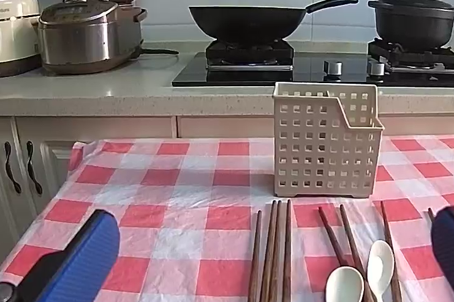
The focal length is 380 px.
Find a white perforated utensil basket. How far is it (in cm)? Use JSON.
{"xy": [326, 128], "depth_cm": 49.3}
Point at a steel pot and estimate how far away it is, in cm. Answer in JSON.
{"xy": [412, 20], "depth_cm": 92.0}
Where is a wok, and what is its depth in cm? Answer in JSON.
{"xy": [228, 23], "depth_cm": 88.2}
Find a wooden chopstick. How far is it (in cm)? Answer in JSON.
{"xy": [255, 260], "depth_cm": 38.4}
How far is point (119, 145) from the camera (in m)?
0.689
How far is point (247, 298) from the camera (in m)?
0.331
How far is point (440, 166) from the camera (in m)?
0.624
